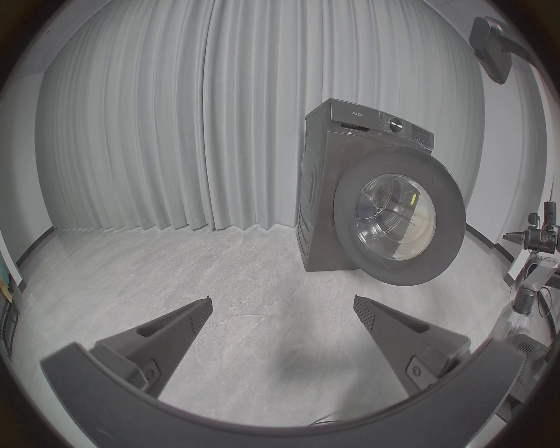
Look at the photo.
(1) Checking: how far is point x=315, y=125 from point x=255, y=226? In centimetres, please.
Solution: 90.9 centimetres
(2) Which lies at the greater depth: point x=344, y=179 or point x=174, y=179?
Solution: point x=174, y=179
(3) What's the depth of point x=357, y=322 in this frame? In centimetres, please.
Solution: 56.6 centimetres
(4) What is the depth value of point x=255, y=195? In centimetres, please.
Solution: 114.3 centimetres
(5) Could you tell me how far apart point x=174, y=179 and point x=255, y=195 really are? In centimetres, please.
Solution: 65.0 centimetres
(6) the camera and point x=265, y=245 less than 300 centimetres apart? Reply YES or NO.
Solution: YES
